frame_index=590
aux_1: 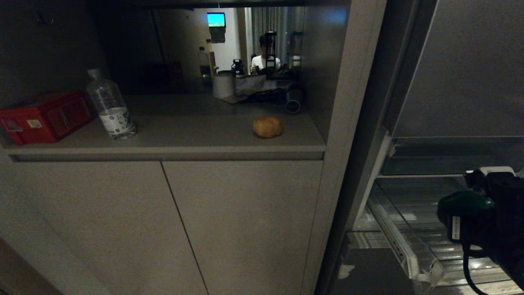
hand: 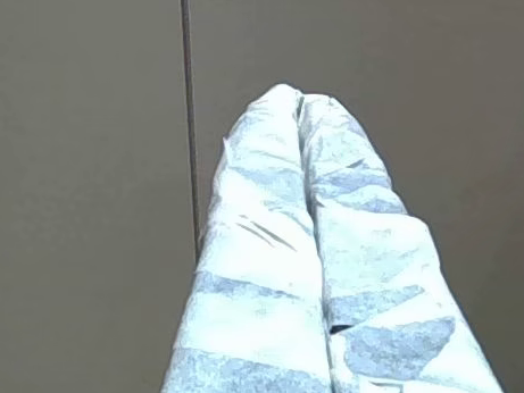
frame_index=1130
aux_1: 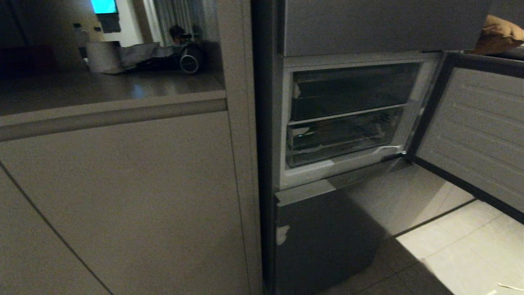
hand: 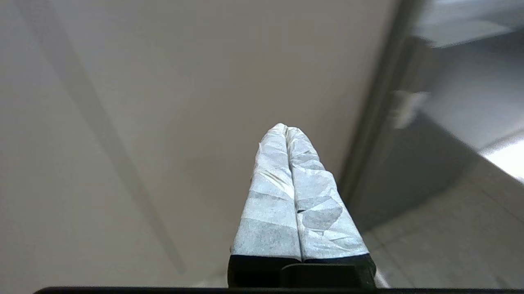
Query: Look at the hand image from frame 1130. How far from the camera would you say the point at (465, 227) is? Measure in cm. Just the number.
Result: 96.0
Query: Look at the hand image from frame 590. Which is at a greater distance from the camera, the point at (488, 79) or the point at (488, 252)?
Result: point at (488, 252)
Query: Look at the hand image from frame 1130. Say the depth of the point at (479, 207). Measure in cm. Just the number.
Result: 101.6
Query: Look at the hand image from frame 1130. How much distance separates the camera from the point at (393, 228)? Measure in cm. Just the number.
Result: 96.0
